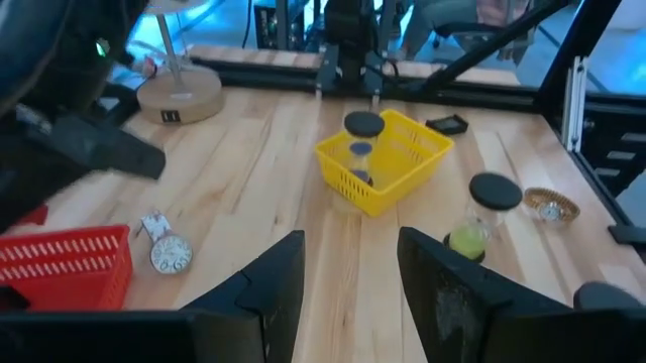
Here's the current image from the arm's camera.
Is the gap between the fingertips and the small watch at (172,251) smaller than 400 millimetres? Yes.
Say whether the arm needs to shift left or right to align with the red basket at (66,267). Left.
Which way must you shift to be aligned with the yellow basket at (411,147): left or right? Right.
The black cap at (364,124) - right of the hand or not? Yes.
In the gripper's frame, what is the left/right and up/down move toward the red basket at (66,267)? 268 millimetres to the left, then 132 millimetres down.
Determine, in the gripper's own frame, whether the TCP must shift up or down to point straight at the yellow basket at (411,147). Down.
